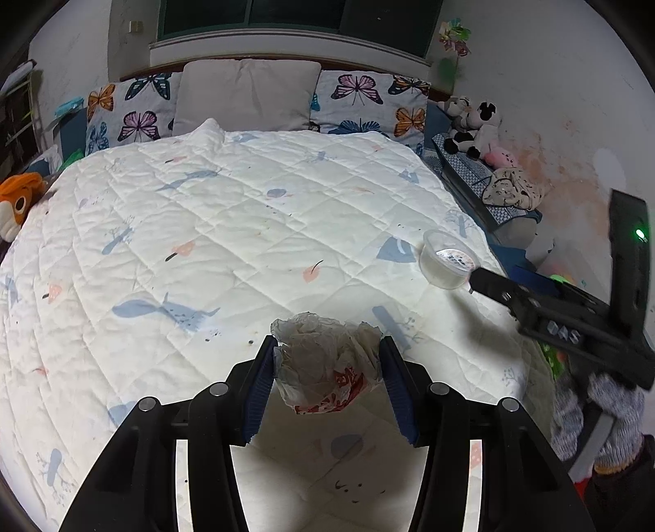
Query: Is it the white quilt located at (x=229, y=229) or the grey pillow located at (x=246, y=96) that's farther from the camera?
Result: grey pillow
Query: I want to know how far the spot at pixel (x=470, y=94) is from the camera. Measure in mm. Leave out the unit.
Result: 1041
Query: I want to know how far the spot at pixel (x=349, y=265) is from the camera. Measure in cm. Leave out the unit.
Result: 24
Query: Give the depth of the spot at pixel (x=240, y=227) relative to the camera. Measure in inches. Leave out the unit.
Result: 10
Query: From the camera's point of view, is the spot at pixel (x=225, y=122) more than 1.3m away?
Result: no
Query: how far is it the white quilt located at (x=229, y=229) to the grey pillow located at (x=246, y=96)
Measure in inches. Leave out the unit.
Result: 35
